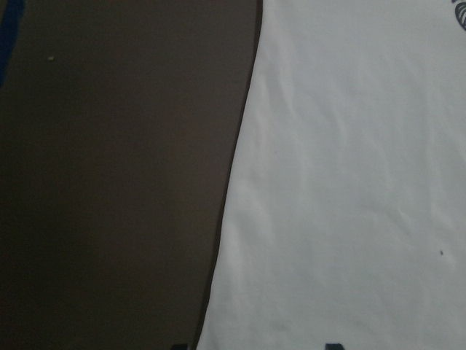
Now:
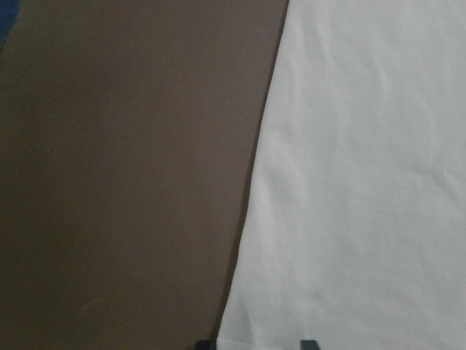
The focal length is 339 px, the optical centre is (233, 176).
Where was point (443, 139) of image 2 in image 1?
[397, 180]
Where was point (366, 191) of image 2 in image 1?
[327, 230]
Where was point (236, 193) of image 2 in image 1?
[208, 236]
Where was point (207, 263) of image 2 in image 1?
[182, 302]
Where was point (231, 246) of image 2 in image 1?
[205, 285]
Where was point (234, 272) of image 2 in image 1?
[207, 309]
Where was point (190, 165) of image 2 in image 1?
[166, 213]
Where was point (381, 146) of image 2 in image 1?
[340, 189]
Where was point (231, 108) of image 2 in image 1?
[203, 159]
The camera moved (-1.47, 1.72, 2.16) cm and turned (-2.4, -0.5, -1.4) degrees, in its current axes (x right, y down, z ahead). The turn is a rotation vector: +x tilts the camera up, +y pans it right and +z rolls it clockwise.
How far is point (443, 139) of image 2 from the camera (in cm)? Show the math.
Match in image 1: (397, 180)
Lens distortion: small
Without the rotation = (397, 180) rotated by (2.4, 0.5, 1.4) degrees = (401, 170)
Shift in x = 401 − 443 = -42 px
Pixels from centre = 401 − 233 = 168 px
Depth = (focal length × move right − pixels from centre × move ahead) ÷ shift = (339 × (-1.47) − 168 × 2.16) ÷ (-42) = (-498.33 − 362.88) ÷ (-42) = -861.21 ÷ (-42) = 20.5 cm
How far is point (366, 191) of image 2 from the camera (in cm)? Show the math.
Match in image 1: (327, 230)
Lens distortion: small
Without the rotation = (327, 230) rotated by (2.4, 0.5, 1.4) degrees = (328, 218)
Shift in x = 328 − 366 = -38 px
Pixels from centre = 328 − 233 = 95 px
Depth = (focal length × move right − pixels from centre × move ahead) ÷ shift = (339 × (-1.47) − 95 × 2.16) ÷ (-38) = (-498.33 − 205.2) ÷ (-38) = -703.53 ÷ (-38) = 18.5 cm
